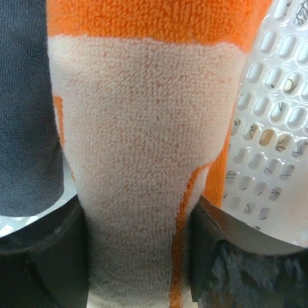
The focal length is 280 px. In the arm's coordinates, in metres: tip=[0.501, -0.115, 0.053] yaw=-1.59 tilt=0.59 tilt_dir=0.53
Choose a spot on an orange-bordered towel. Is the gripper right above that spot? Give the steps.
Orange-bordered towel: pixel (142, 122)
Where the gripper would land: (163, 159)
Offset right in the image ≈ 0.019 m, after correcting for the viewing angle (in raw pixels, the point is left of the landing spot)
Offset up in the image ≈ 0.050 m
Image right, in the arm's axes = (cos(yaw), sin(yaw)) = (cos(-1.59), sin(-1.59)) = (-0.019, -1.000)
Image up, in the arm's axes = (-sin(yaw), cos(yaw)) = (1.000, -0.019)
Move = offset right * image right + offset up * image up = 0.019 * (-0.019, -1.000) + 0.050 * (1.000, -0.019) = (0.050, -0.020) m
Target = tip + move = (0.501, -0.115) + (0.050, -0.020) = (0.551, -0.135) m
Length of the move = sqrt(0.050^2 + (-0.020)^2) = 0.054 m
Lined up (within 0.02 m)? 0.054 >= 0.02, so no
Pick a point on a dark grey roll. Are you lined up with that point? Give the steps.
Dark grey roll: pixel (6, 102)
Where the gripper would land: (163, 159)
Offset right in the image ≈ -0.064 m
Offset up in the image ≈ 0.045 m
Image right, in the arm's axes = (cos(yaw), sin(yaw)) = (cos(-1.59), sin(-1.59)) = (-0.019, -1.000)
Image up, in the arm's axes = (-sin(yaw), cos(yaw)) = (1.000, -0.019)
Move = offset right * image right + offset up * image up = -0.064 * (-0.019, -1.000) + 0.045 * (1.000, -0.019) = (0.046, 0.063) m
Target = tip + move = (0.501, -0.115) + (0.046, 0.063) = (0.547, -0.052) m
Length of the move = sqrt(0.046^2 + 0.063^2) = 0.078 m
Lined up (within 0.02 m)? 0.078 >= 0.02, so no
